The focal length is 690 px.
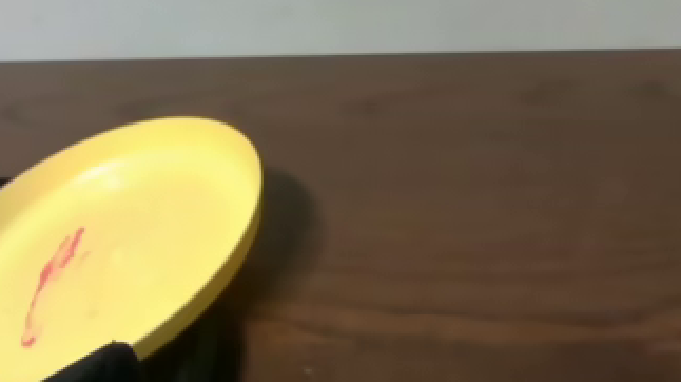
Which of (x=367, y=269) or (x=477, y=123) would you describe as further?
(x=477, y=123)

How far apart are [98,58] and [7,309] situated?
392mm

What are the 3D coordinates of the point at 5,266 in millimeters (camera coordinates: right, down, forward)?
(-174, 39, 402)

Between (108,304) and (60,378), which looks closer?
(60,378)

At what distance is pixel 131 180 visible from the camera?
1.421 feet

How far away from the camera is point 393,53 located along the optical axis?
2.077ft

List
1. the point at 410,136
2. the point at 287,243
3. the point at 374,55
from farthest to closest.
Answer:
the point at 374,55, the point at 410,136, the point at 287,243

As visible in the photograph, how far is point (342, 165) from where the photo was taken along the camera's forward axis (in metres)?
0.479

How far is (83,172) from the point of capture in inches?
17.16

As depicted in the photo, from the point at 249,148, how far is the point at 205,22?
31.1 centimetres

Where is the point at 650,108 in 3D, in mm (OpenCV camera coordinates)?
(235, -62, 486)

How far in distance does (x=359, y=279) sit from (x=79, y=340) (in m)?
0.136

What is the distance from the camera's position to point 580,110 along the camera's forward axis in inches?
19.60

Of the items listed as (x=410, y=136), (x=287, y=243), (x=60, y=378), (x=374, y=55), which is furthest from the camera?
(x=374, y=55)

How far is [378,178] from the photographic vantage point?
1.508ft

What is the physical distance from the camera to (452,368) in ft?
1.045

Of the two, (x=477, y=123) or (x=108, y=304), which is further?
(x=477, y=123)

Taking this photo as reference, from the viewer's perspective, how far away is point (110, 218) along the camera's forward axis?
0.415 m

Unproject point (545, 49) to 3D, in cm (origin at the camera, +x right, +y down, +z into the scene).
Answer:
(18.6, -12.8, 59.6)

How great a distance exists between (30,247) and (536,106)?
347 mm

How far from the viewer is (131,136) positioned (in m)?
0.441

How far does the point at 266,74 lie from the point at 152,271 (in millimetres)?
296

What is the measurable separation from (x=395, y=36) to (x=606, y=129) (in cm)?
23.2
